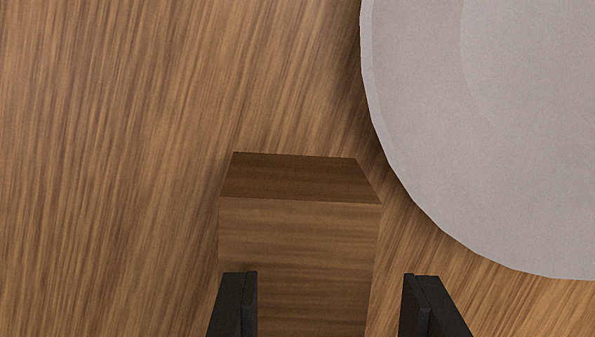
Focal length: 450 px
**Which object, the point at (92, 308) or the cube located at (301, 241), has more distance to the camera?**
the point at (92, 308)

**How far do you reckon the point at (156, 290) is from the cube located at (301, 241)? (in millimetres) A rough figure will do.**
~74 millimetres

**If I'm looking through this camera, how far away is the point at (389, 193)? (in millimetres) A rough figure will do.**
~154 millimetres

